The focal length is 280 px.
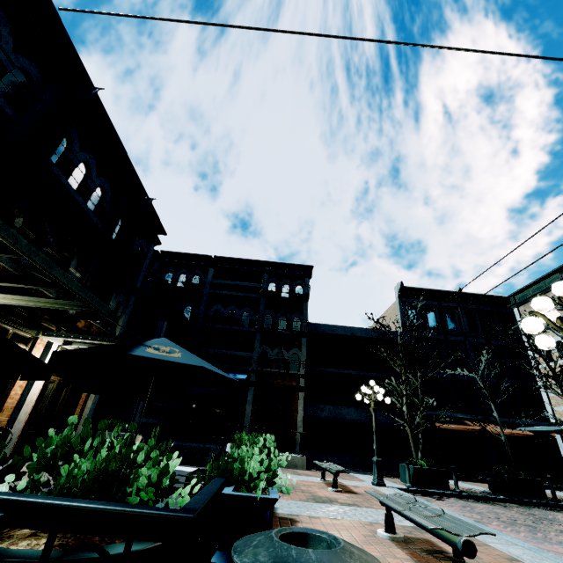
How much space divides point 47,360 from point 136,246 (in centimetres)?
580

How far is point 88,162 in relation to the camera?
8883 millimetres

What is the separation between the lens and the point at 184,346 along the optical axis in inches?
672

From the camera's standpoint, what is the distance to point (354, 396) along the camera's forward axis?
755 inches

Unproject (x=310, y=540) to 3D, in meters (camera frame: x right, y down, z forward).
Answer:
(0.13, 1.16, 1.26)

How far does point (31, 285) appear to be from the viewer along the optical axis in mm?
4586

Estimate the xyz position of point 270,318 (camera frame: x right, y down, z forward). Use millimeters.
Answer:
(-688, 2339, 17609)

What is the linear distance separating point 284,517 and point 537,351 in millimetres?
14838

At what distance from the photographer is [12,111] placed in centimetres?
632

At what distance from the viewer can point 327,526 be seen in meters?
4.95

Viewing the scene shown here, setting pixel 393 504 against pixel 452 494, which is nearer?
pixel 393 504

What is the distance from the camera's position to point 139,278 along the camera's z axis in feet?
41.2

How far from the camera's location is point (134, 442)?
1.55 metres

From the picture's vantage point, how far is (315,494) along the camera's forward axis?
25.1 ft

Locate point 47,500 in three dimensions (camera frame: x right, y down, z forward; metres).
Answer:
(-0.81, 0.76, 0.97)

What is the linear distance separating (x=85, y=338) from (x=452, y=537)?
8.46m

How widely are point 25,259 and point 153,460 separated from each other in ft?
28.2

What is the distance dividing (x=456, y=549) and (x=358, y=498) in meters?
5.56

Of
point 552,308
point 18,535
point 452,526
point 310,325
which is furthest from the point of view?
point 310,325

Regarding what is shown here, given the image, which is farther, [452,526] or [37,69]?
[37,69]

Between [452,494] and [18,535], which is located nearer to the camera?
[18,535]

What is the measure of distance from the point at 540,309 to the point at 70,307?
779 cm

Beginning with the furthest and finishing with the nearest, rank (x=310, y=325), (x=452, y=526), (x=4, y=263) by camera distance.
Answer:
(x=310, y=325) > (x=4, y=263) > (x=452, y=526)
